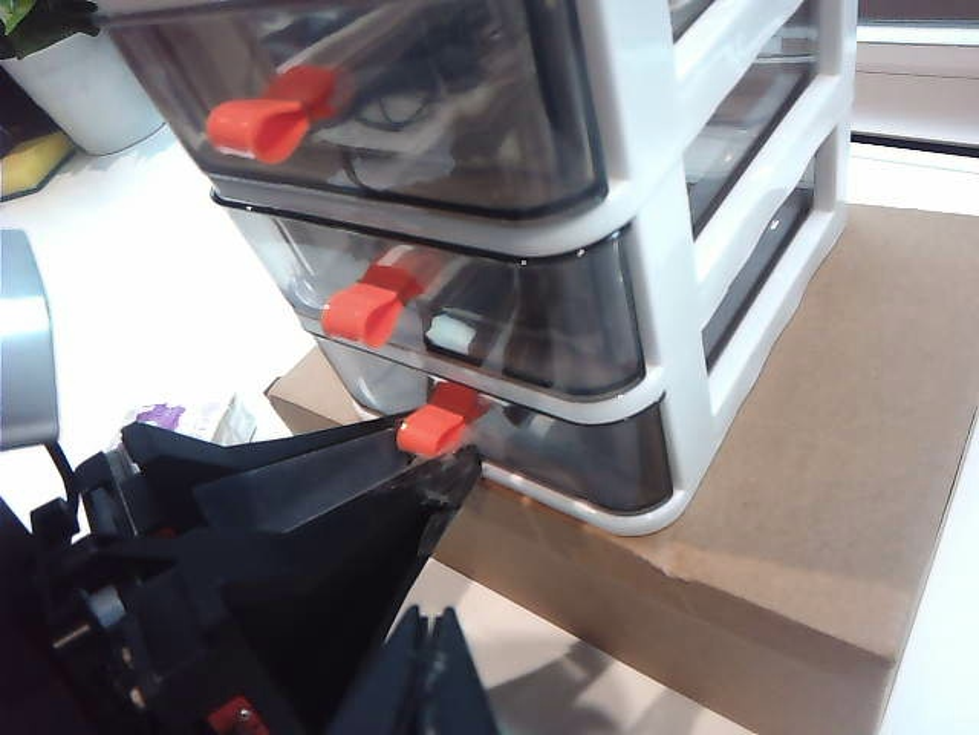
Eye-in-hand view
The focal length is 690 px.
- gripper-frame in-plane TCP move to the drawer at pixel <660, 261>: Right 4.2 centimeters, up 2.3 centimeters.
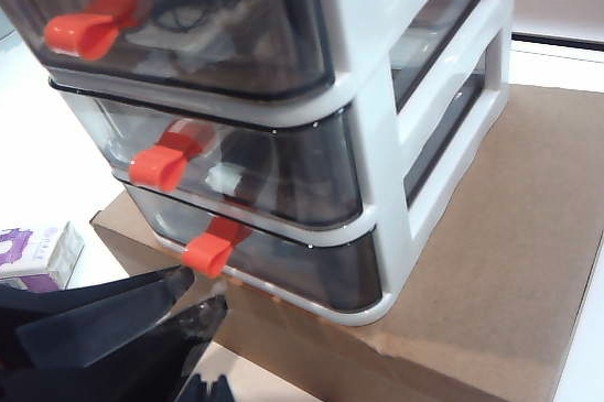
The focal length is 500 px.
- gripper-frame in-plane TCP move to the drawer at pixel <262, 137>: Right 0.9 centimeters, up 2.0 centimeters.
